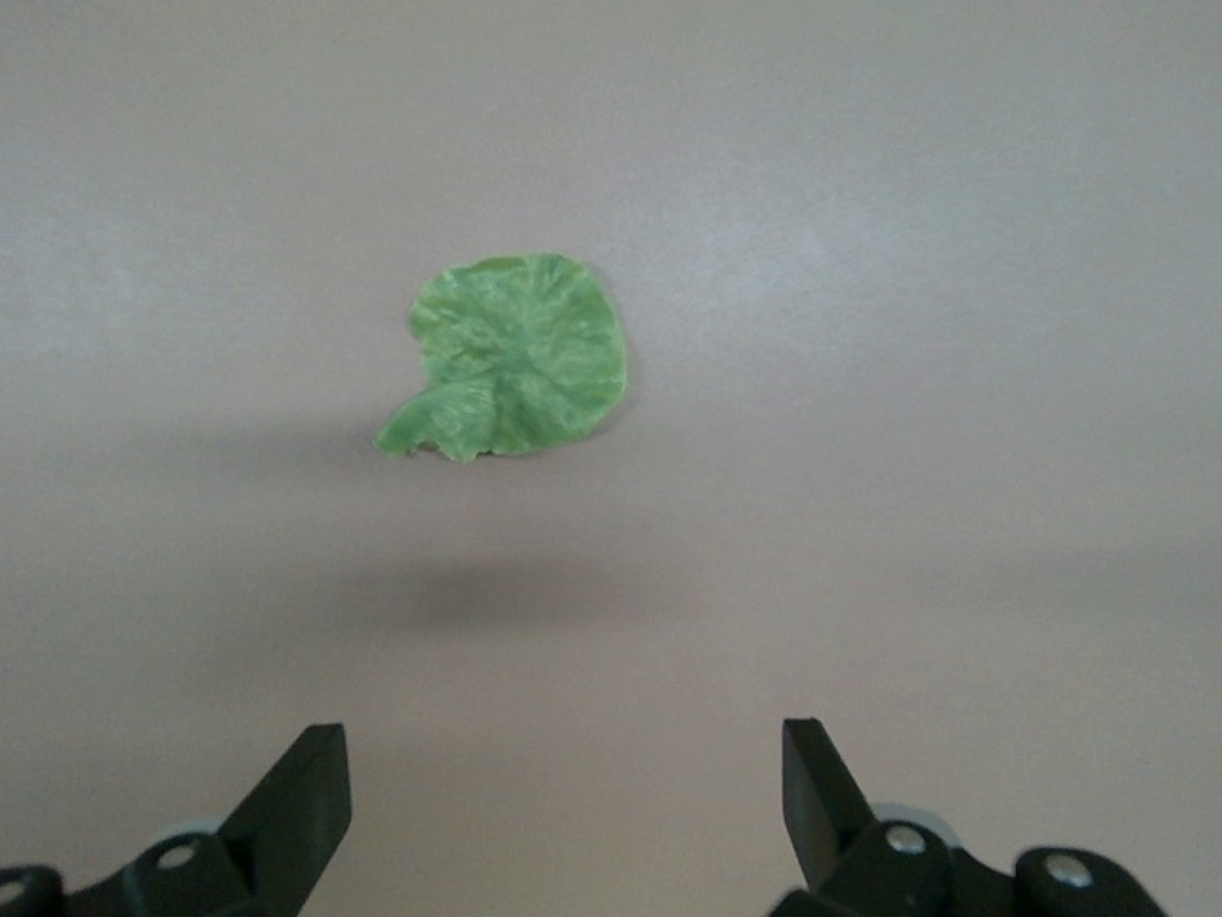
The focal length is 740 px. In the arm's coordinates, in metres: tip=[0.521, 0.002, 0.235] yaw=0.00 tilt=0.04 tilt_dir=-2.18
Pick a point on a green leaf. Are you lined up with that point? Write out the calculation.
Green leaf: at (520, 335)
Spot straight below the gripper: (602, 506)
Offset right in the image ≈ -0.041 m
Offset up in the image ≈ 0.091 m
Image right, in the arm's axes = (cos(yaw), sin(yaw)) = (cos(0.00), sin(0.00)) = (1.000, 0.000)
Image up, in the arm's axes = (-sin(yaw), cos(yaw)) = (0.000, 1.000)
Move = offset right · image right + offset up · image up = -0.041 · (1.000, 0.000) + 0.091 · (0.000, 1.000) = (-0.041, 0.091) m
Target = tip + move = (0.521, 0.002) + (-0.041, 0.091) = (0.480, 0.093) m
Length of the move = √((-0.041)² + 0.091²) = 0.100 m
Lined up (within 0.02 m)? 0.100 ≥ 0.02, so no
